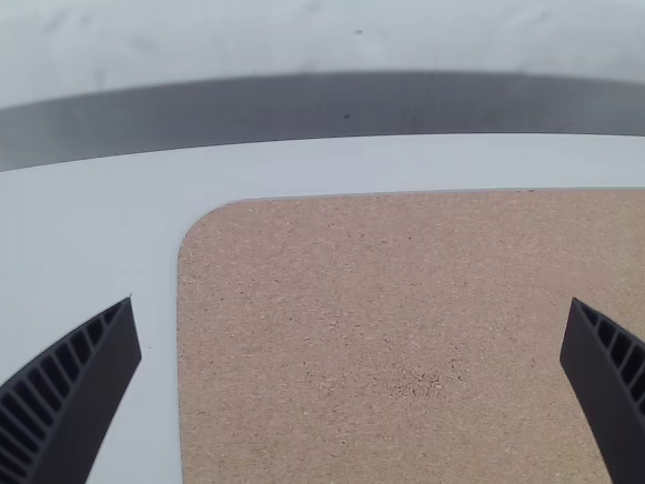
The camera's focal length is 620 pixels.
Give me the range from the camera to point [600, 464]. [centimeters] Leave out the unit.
28.6

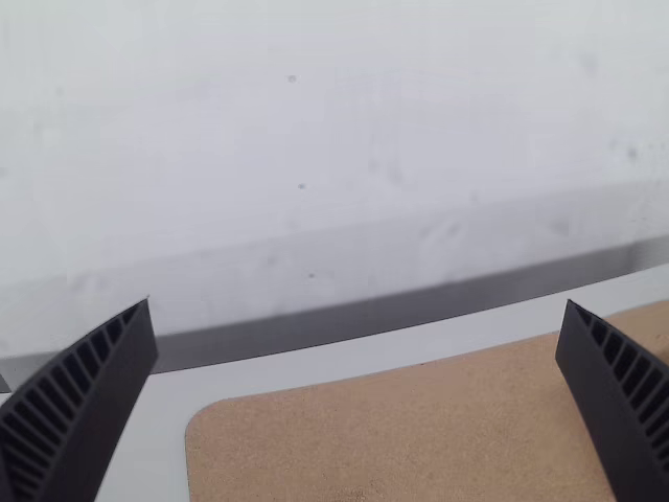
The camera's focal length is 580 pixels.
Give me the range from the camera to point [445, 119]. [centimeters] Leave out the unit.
71.7

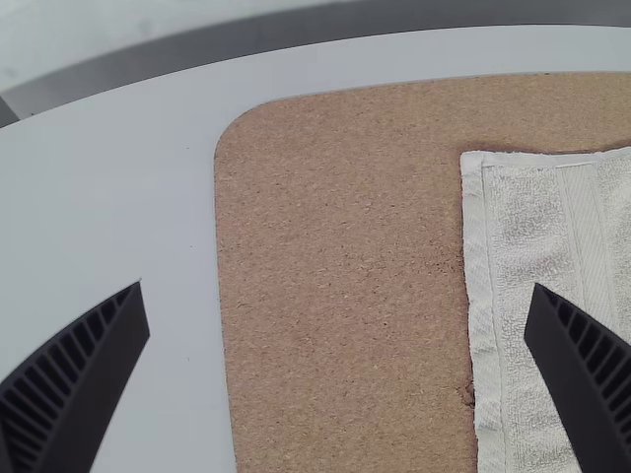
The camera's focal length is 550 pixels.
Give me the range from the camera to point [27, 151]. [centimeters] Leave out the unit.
32.8

